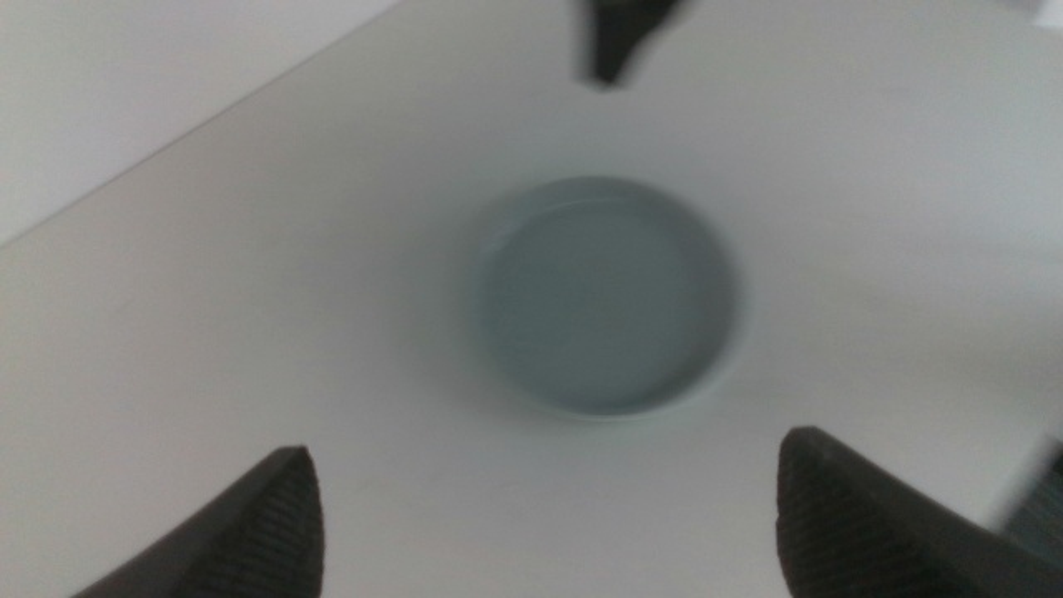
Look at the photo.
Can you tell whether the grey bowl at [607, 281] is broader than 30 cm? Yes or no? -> no
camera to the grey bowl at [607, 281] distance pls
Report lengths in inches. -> About 20.9 in from the camera.
